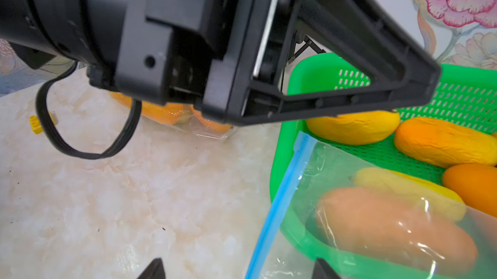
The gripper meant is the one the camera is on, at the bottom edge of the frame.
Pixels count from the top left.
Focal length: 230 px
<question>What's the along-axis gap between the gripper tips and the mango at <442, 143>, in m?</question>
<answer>0.190m.</answer>
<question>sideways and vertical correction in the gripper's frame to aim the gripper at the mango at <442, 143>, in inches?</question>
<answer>Right: 9.6in / down: 1.4in.</answer>
